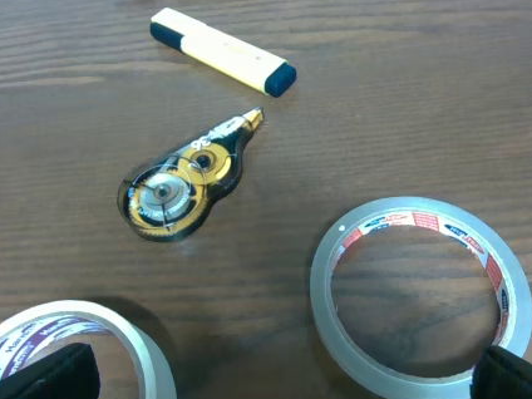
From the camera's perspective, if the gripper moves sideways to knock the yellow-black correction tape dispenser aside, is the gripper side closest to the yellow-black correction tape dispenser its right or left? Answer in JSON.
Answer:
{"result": "left"}
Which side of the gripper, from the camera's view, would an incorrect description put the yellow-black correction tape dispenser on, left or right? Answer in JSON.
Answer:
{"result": "right"}
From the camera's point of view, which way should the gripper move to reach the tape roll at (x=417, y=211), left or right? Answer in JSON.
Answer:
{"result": "right"}
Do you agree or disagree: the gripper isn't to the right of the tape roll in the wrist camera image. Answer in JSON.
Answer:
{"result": "agree"}
